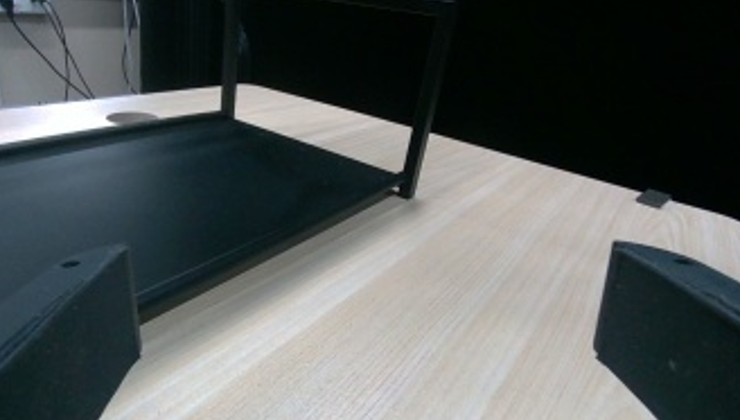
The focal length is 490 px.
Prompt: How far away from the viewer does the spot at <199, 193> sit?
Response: 30.4 centimetres

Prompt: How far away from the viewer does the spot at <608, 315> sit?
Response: 9.5 centimetres

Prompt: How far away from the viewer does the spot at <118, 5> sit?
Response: 160.3 centimetres

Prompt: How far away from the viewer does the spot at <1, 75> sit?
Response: 137.0 centimetres

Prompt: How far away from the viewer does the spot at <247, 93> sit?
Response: 61.5 centimetres

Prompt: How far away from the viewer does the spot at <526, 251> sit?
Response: 33.4 centimetres

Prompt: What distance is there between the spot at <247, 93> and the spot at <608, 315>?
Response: 58.2 centimetres

